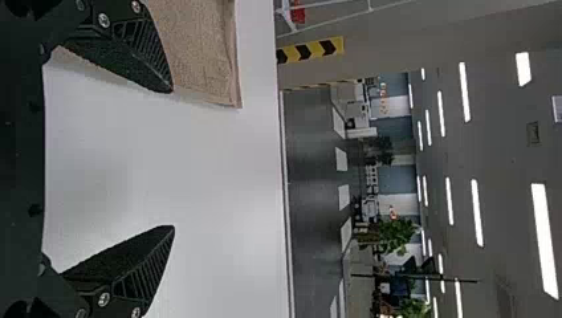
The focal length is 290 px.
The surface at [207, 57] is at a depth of 0.4 m.
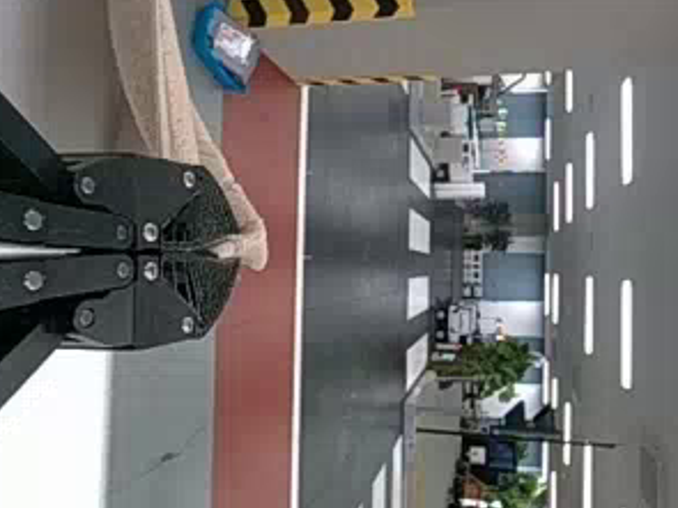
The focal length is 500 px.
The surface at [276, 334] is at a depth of 2.8 m.
